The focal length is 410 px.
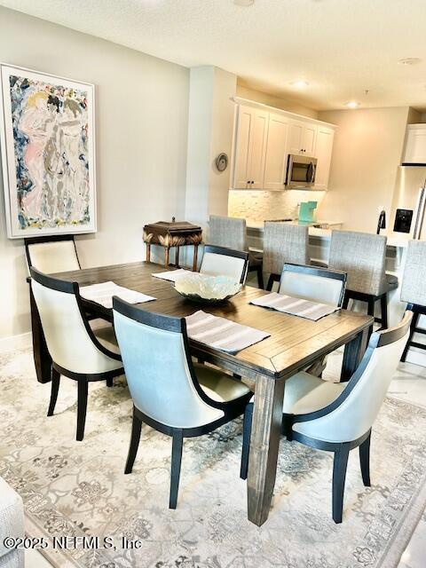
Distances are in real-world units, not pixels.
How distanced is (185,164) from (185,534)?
381cm

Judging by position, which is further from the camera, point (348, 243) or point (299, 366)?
point (348, 243)

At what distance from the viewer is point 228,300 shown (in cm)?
243

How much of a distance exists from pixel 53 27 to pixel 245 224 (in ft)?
7.48

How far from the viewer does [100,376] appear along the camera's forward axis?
221 centimetres

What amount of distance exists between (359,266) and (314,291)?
1.02 m

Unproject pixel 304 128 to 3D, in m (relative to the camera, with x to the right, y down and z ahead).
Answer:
(1.31, -2.22, 5.88)

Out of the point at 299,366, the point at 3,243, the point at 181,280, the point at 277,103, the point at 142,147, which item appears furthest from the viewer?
the point at 277,103

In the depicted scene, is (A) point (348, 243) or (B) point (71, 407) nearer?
(B) point (71, 407)

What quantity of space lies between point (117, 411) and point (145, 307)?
0.80m

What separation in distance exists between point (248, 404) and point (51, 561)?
0.98 m

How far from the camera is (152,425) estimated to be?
1.85 metres

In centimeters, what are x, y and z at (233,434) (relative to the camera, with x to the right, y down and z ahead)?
(12, 88, 242)

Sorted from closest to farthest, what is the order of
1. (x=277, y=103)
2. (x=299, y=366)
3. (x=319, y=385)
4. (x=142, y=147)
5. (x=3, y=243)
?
1. (x=299, y=366)
2. (x=319, y=385)
3. (x=3, y=243)
4. (x=142, y=147)
5. (x=277, y=103)

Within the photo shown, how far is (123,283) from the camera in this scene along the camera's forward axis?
8.82 feet

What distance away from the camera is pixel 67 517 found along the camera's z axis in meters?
1.77

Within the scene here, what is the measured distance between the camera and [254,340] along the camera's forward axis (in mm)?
1855

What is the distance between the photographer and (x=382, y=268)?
3.39 m

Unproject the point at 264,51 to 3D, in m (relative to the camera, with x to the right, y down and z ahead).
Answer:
(0.47, -2.10, 3.71)

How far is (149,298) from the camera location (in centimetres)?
238

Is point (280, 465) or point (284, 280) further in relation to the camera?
point (284, 280)

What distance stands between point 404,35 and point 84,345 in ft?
10.5

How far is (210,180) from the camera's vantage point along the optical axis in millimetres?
4602
